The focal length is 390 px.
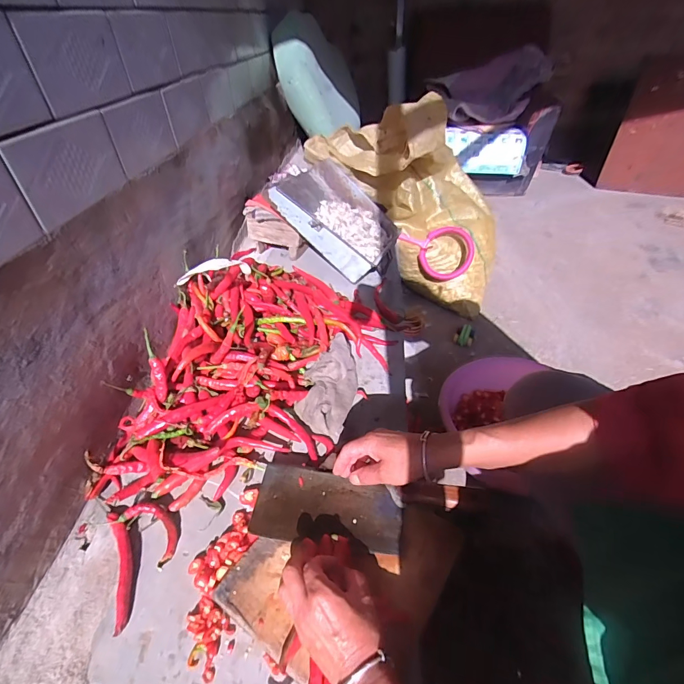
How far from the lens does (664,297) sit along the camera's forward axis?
1.474 meters

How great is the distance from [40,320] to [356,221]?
815 mm

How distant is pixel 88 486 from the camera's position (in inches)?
19.94

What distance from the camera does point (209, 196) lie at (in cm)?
96.4

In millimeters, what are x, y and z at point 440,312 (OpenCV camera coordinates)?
(329, -93, 1360)

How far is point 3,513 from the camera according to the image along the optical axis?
15.28 inches

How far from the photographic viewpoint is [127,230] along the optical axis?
619mm

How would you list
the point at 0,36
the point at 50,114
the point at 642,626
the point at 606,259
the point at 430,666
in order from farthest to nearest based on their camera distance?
the point at 606,259 → the point at 430,666 → the point at 50,114 → the point at 0,36 → the point at 642,626

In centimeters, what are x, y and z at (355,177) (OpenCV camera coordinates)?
(3.4, -50.5, 124.5)

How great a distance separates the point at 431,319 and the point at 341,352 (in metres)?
0.720

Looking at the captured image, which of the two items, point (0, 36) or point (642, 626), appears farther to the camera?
point (0, 36)

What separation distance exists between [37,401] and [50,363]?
49 mm

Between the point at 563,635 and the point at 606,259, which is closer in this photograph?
the point at 563,635

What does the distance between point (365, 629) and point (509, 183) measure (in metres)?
2.597

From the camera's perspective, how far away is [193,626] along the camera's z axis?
1.300 feet

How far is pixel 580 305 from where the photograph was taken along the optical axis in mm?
1418

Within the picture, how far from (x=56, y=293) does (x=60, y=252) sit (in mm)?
54

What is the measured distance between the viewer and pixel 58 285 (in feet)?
1.569

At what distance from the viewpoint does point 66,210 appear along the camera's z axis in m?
0.498

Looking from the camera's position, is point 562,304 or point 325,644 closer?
point 325,644

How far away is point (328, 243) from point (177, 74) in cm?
46.2

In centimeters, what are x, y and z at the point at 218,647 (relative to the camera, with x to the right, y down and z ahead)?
(-13.6, 33.2, 38.6)

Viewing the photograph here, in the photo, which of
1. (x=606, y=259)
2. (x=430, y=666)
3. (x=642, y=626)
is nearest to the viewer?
(x=642, y=626)
